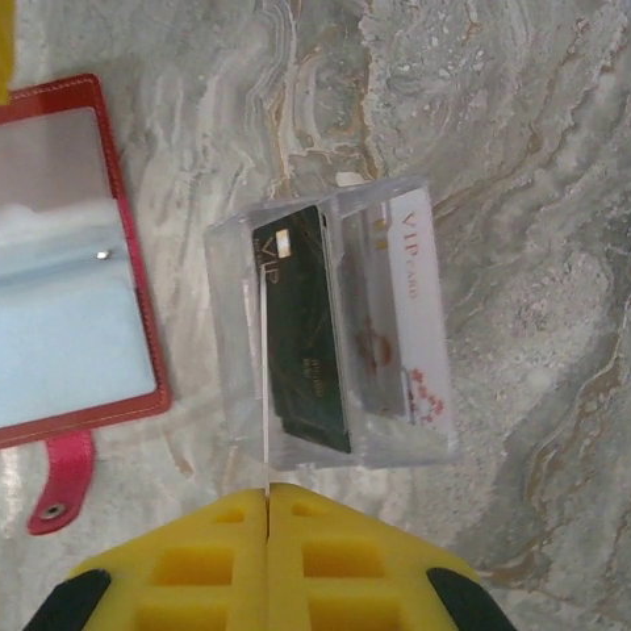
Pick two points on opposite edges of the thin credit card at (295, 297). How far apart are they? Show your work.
Physical size: about 9.2 cm
Edge pixels: (285, 218), (314, 442)
Size in the image = sqrt((314 - 285)^2 + (442 - 218)^2) = 226 px
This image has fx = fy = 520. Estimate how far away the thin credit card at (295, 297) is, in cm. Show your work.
Depth = focal length * physical size / size in the image = 520 * 9.2 / 226 = 21.2 cm
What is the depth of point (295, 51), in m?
0.241
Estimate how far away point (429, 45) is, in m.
0.243
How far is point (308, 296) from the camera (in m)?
0.200
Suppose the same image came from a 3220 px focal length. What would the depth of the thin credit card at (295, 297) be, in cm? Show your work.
Depth = focal length * physical size / size in the image = 3220 * 9.2 / 226 = 131.1 cm
